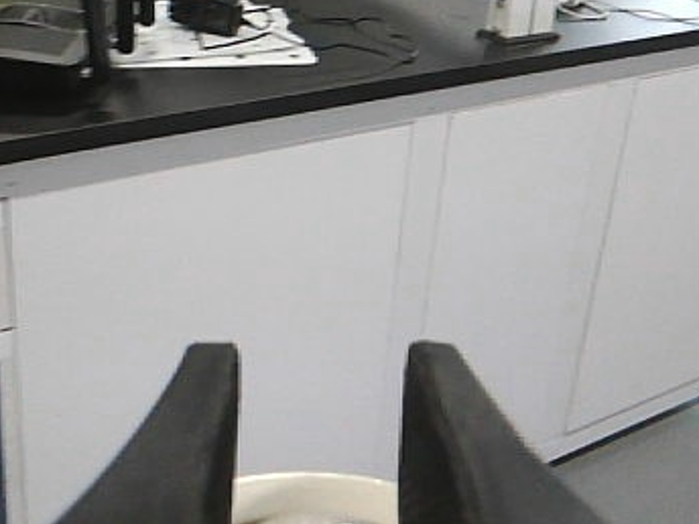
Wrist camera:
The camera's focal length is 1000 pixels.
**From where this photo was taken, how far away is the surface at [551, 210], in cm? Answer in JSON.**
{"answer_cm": 144.7}

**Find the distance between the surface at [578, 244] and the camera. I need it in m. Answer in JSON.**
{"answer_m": 1.520}

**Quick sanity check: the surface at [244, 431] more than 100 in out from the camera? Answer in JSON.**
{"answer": false}

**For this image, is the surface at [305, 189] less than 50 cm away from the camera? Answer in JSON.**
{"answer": false}

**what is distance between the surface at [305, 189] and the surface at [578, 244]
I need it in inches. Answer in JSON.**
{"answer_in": 20.8}

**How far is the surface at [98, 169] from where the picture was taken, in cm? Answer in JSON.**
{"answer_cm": 100.4}

